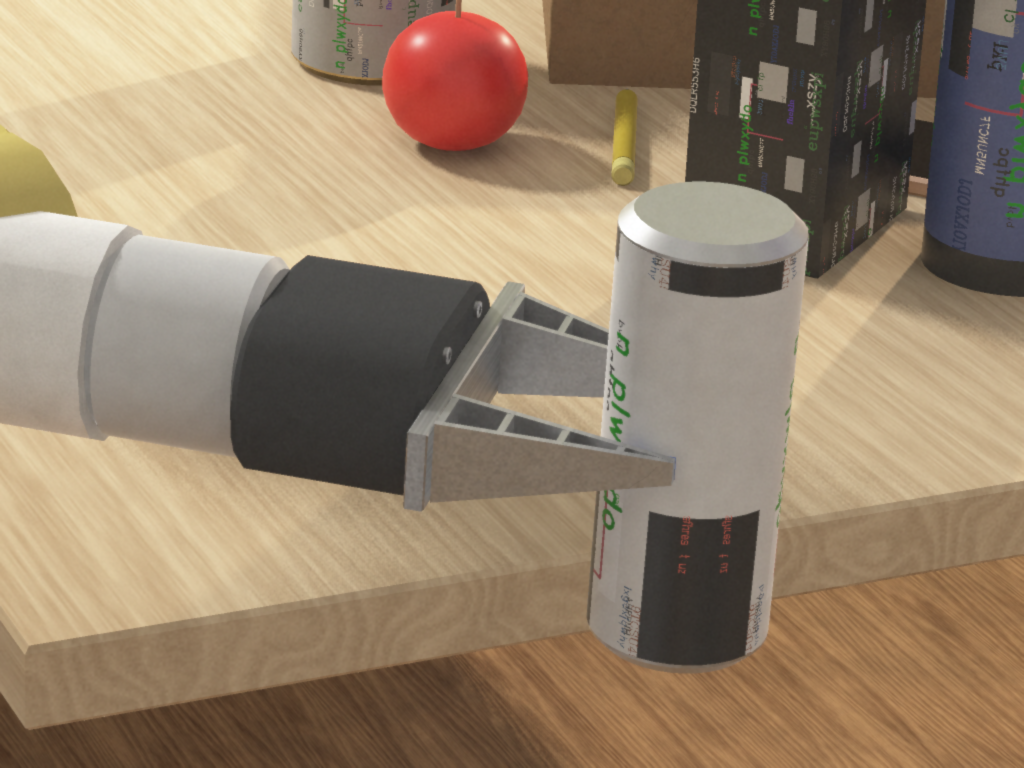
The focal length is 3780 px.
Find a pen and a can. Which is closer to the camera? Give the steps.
Pen: at (624, 137), depth ≈ 160.1 cm
Can: at (703, 412), depth ≈ 104.5 cm
Depths: 104.5 < 160.1
Answer: can
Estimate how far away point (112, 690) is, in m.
1.196
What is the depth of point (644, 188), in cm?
157.3
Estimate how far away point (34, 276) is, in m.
1.086
